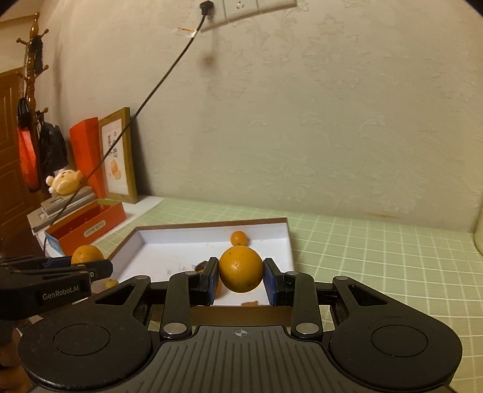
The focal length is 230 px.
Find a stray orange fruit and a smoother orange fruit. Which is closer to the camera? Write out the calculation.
Stray orange fruit: at (87, 253), depth ≈ 18.8 cm
Smoother orange fruit: at (240, 266), depth ≈ 12.6 cm
Comparison: 12.6 < 18.8
Closer: smoother orange fruit
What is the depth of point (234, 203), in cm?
63.4
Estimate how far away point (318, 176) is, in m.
0.485
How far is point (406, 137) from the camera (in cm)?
34.7
